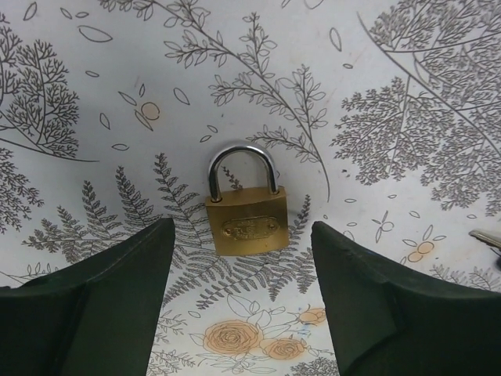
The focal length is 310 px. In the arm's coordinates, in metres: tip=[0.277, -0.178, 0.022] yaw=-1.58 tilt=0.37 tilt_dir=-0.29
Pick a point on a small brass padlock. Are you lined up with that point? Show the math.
Small brass padlock: pixel (247, 217)
Going straight down, the gripper lands at: (241, 227)
Gap right in the image ≈ 0.002 m
Gap up in the image ≈ 0.009 m
Image right, in the arm's axes = (cos(yaw), sin(yaw)) = (cos(-1.58), sin(-1.58)) = (-0.009, -1.000)
Image up, in the arm's axes = (-sin(yaw), cos(yaw)) = (1.000, -0.009)
Move = gap right * image right + gap up * image up = 0.002 * (-0.009, -1.000) + 0.009 * (1.000, -0.009) = (0.009, -0.002) m
New position = tip + move = (0.277, -0.178) + (0.009, -0.002) = (0.286, -0.180) m
Distance to move = sqrt(0.009^2 + (-0.002)^2) = 0.009 m
Lined up (within 0.02 m)? 0.009 < 0.02, so yes
